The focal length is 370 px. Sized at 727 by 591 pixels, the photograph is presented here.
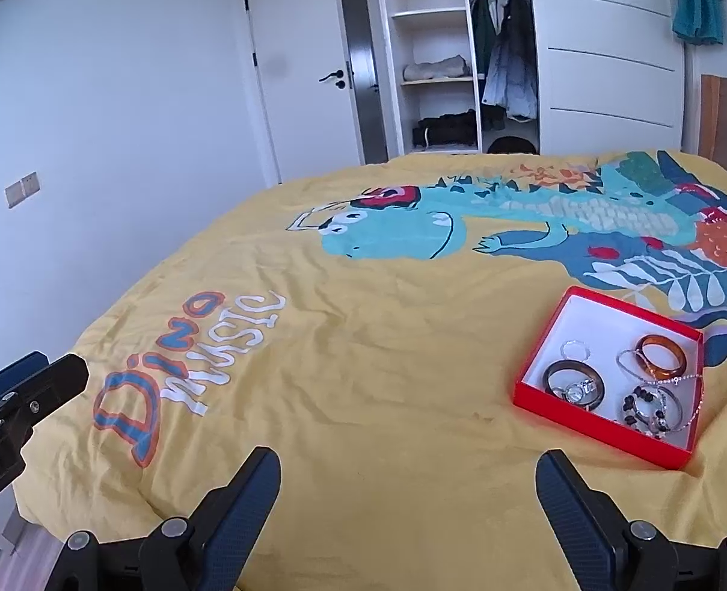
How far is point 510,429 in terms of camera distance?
1.088ft

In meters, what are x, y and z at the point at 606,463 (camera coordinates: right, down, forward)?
(0.228, 0.152, 0.268)

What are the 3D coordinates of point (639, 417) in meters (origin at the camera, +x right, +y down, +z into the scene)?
(0.294, 0.121, 0.300)

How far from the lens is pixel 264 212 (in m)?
1.170

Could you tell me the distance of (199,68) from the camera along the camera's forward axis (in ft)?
6.106

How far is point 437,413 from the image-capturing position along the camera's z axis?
0.372 meters

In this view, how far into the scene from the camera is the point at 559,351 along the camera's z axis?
16.26 inches

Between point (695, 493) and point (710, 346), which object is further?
point (710, 346)

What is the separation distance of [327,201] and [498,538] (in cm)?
102.2

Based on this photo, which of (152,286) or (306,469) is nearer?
(306,469)

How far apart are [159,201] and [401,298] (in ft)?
5.727

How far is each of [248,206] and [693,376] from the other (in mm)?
1354

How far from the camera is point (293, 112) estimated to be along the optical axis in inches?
86.35

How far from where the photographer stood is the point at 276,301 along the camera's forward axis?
639 mm

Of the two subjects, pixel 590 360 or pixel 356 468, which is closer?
pixel 356 468

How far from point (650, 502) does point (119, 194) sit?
2.075 meters

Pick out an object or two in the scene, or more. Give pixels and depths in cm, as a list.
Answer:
- yellow bed [400,424]: 36.9 cm
- red jewelry box [545,403]: 32.8 cm

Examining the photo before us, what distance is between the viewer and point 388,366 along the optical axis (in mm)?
452
